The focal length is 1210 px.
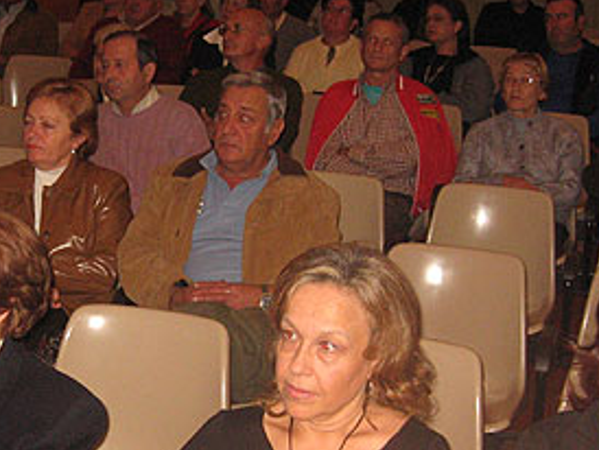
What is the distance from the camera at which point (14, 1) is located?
29.8 feet

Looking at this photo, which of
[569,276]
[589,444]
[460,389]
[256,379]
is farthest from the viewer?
[569,276]

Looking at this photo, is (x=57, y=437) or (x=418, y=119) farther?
(x=418, y=119)

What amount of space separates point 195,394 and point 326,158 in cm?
264

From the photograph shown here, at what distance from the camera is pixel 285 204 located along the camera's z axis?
12.6 ft

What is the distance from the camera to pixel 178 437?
9.74 ft

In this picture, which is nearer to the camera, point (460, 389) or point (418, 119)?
point (460, 389)

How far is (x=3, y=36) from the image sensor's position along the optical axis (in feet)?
29.2

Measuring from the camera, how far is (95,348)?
2977mm

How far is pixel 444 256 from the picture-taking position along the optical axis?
12.6ft

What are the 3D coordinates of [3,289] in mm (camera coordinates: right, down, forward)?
(-575, 124, 2304)

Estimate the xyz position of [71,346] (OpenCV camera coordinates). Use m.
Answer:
(-0.57, 0.30, 2.97)

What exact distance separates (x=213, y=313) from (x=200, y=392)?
0.71m

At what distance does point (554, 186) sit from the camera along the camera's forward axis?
17.3 ft

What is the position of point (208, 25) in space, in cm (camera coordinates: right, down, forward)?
(-58, -126, 767)

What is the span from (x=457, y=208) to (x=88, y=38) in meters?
3.84

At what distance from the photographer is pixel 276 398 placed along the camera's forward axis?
2.29 meters

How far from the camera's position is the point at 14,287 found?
2.32 meters

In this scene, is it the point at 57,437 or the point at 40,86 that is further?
the point at 40,86

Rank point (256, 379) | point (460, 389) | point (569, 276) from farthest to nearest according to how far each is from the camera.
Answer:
point (569, 276) > point (256, 379) > point (460, 389)

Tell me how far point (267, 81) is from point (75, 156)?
0.69 m

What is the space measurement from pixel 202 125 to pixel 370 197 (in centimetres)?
82

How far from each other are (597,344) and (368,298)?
1.44ft
